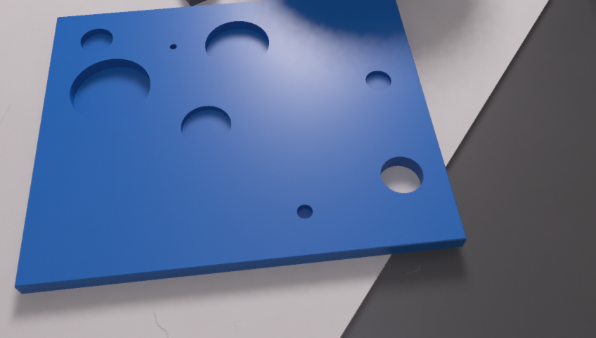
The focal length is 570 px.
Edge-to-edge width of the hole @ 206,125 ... 27 mm
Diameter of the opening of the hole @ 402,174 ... 21 mm
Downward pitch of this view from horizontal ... 58 degrees
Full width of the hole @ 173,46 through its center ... 4 mm
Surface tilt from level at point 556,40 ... 0 degrees
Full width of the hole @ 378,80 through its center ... 14 mm
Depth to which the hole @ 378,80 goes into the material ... 3 mm
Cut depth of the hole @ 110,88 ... 7 mm
